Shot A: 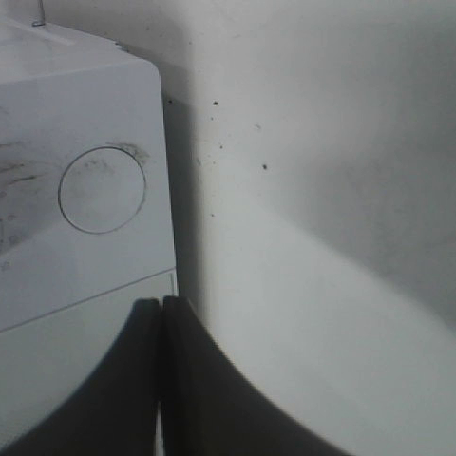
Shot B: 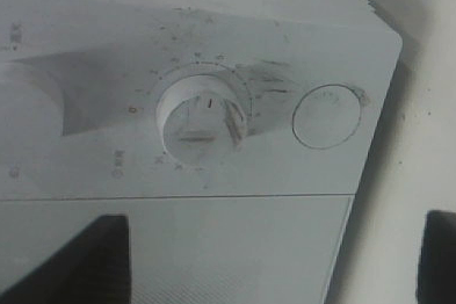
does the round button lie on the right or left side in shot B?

right

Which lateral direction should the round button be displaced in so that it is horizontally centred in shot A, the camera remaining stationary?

right

